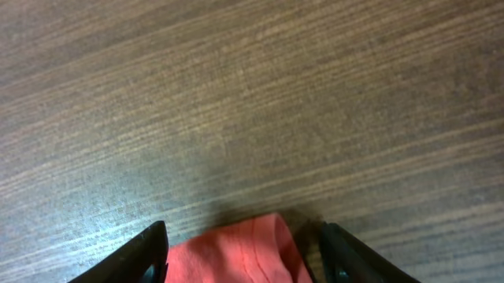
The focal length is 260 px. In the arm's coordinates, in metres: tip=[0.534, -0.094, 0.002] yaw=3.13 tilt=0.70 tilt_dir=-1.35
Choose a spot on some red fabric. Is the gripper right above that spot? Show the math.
Red fabric: pixel (246, 252)
Going straight down, the gripper lands at: (253, 231)
Offset right in the image ~ -0.003 m
Offset up in the image ~ -0.008 m
Image right, in the arm's axes = (cos(yaw), sin(yaw)) = (cos(3.13), sin(3.13)) = (-1.000, 0.012)
Image up, in the arm's axes = (-sin(yaw), cos(yaw)) = (-0.012, -1.000)
Move = offset right * image right + offset up * image up = -0.003 * (-1.000, 0.012) + (-0.008) * (-0.012, -1.000) = (0.003, 0.008) m
Goal = tip + move = (0.534, -0.094) + (0.003, 0.008) = (0.537, -0.086) m
Length of the move = sqrt(0.003**2 + 0.008**2) = 0.009 m
Lined up (within 0.02 m)? 0.009 < 0.02, so yes
